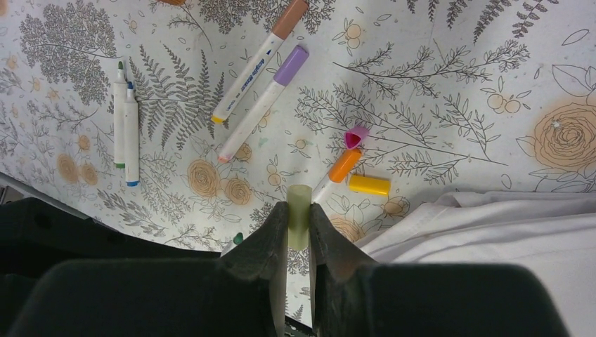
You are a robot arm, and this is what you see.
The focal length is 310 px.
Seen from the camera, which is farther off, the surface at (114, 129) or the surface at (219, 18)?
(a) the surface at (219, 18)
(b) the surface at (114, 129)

(b)

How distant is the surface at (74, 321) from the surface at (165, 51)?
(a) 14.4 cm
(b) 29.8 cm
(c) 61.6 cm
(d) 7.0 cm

(b)

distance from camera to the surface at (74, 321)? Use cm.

3.1 cm

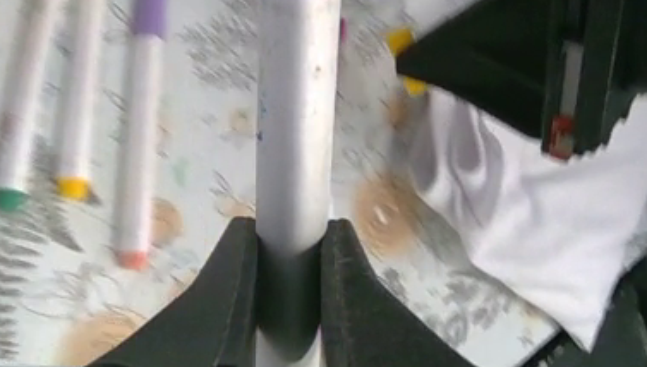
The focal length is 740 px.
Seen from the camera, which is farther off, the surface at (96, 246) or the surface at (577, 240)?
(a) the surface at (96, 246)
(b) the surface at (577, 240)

(b)

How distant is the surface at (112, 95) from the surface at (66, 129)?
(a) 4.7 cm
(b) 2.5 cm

(b)

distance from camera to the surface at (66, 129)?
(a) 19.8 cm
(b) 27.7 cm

(b)

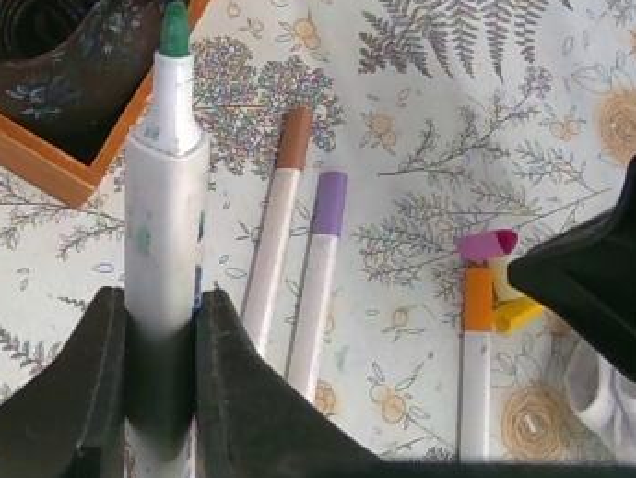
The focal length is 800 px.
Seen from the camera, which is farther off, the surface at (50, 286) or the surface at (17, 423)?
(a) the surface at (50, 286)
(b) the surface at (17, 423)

(a)

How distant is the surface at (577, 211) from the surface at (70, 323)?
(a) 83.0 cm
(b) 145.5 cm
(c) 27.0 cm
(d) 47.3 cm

(c)

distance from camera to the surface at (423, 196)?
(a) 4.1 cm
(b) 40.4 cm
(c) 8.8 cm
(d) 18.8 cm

(b)

